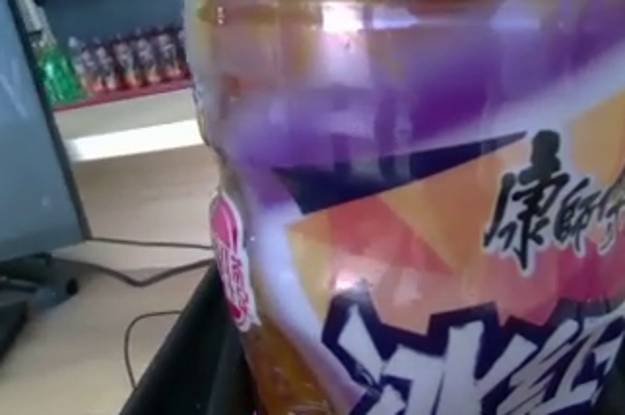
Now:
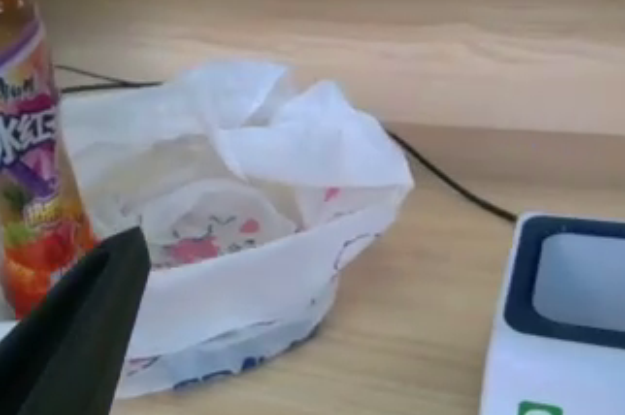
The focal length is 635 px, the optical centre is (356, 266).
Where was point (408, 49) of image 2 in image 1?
hidden
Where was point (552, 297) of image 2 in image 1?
out of view
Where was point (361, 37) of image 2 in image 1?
hidden
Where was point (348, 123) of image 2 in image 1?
out of view
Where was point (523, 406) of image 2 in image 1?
out of view
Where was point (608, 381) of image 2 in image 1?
out of view
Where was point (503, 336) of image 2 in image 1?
out of view
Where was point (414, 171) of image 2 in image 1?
out of view
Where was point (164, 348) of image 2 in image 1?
out of view
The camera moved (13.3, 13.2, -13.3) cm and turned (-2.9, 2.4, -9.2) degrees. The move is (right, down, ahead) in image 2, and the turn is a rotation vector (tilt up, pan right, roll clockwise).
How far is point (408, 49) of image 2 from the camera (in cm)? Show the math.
In image 1: hidden, so can't triangulate
Depth by eye ≈ 63.1 cm
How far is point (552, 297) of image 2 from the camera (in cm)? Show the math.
In image 1: out of view, so can't triangulate
Depth by eye ≈ 26.9 cm
